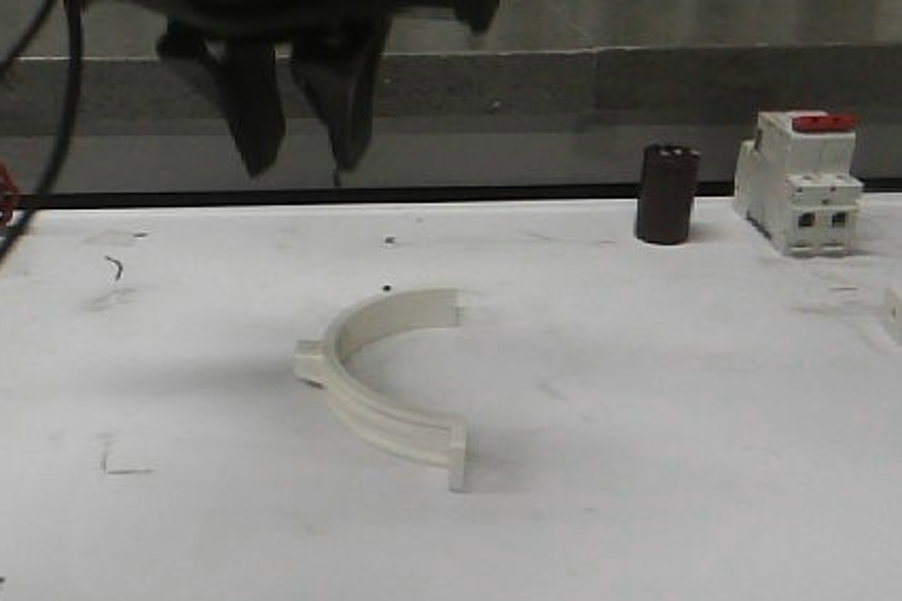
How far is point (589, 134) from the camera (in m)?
0.651
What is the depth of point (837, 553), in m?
0.356
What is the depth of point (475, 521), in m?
0.375
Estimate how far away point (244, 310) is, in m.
0.534
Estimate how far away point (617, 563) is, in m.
0.353
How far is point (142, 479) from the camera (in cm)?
40.0
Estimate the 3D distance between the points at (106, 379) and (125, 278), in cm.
11.2
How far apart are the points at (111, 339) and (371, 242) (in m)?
0.179
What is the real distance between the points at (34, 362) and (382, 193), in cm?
26.9
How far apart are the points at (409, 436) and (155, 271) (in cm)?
22.5
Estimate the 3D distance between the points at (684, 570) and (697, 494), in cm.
4.7
